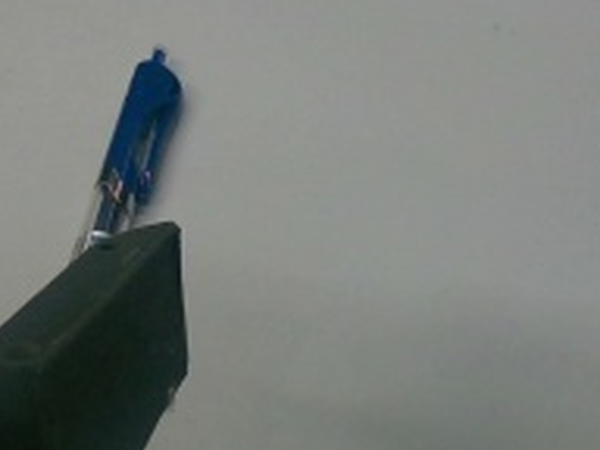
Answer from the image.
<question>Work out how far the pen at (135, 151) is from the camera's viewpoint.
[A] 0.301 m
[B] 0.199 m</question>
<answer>B</answer>
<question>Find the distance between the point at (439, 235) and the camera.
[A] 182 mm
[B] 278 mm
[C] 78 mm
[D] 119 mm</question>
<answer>A</answer>
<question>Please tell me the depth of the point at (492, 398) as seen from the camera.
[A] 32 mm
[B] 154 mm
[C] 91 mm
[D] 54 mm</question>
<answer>B</answer>
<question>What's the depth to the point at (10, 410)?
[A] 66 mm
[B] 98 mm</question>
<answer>A</answer>
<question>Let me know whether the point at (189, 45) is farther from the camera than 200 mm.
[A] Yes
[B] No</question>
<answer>A</answer>
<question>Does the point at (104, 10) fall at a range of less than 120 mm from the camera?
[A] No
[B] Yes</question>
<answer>A</answer>
